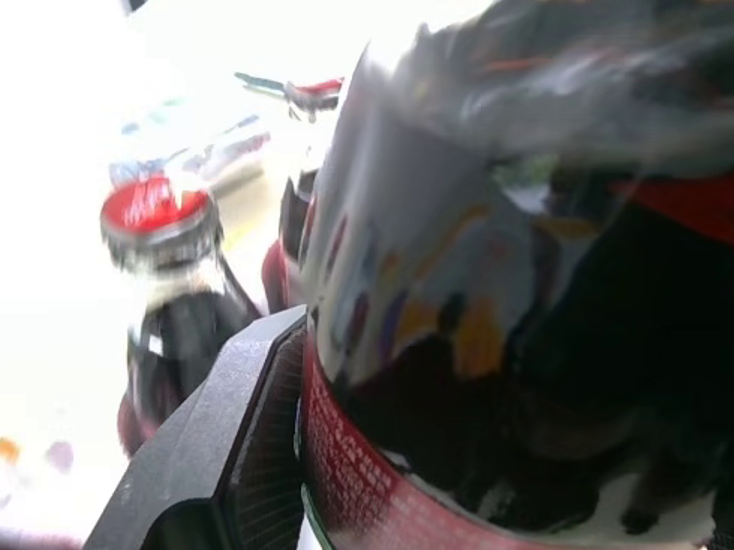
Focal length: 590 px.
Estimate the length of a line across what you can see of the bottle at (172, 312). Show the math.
Physical size ≈ 3.6 cm
Endpoints: (129, 316), (253, 306)
Size in the image = √((253 − 129)² + (316 − 306)²) = 124 px
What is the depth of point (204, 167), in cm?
41.4
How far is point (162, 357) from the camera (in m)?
0.169
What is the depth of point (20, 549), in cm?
14.7
